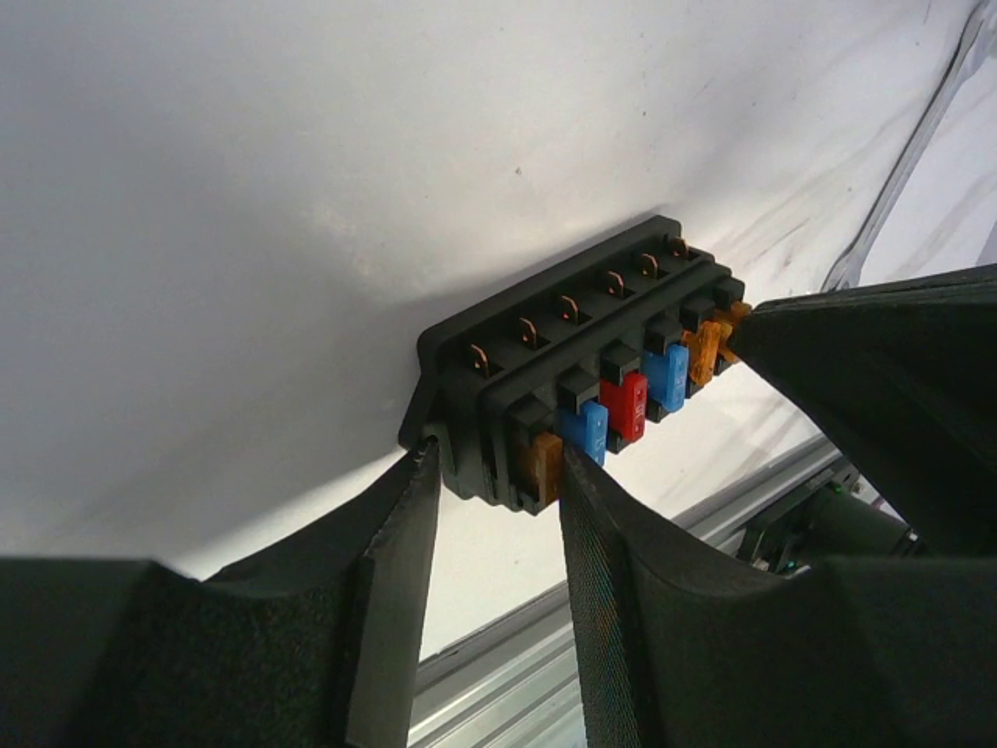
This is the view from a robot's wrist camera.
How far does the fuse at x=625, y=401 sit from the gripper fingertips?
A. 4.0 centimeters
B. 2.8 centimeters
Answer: A.
